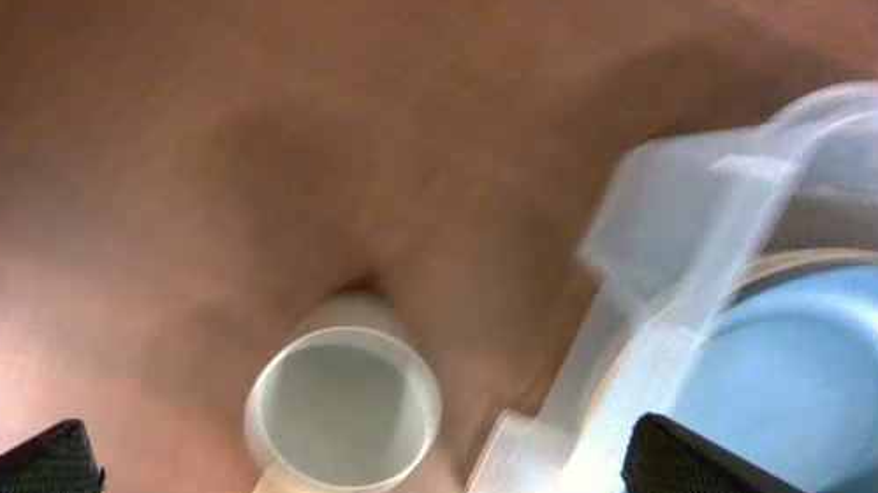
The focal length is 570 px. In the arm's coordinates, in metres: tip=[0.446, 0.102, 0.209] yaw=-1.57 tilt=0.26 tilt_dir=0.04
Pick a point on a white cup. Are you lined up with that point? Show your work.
White cup: pixel (343, 397)
Where the gripper would land: (371, 228)
Error right in the picture ≈ -0.013 m
Error up in the picture ≈ -0.086 m
Picture right, in the arm's axes = (cos(yaw), sin(yaw)) = (cos(-1.57), sin(-1.57)) = (0.001, -1.000)
Picture up, in the arm's axes = (-sin(yaw), cos(yaw)) = (1.000, 0.001)
Move = error right * picture right + error up * picture up = -0.013 * (0.001, -1.000) + (-0.086) * (1.000, 0.001) = (-0.086, 0.013) m
New position = tip + move = (0.446, 0.102) + (-0.086, 0.013) = (0.360, 0.115) m
Distance to move = sqrt((-0.086)^2 + 0.013^2) = 0.087 m
Lined up (within 0.02 m)? 0.087 >= 0.02, so no
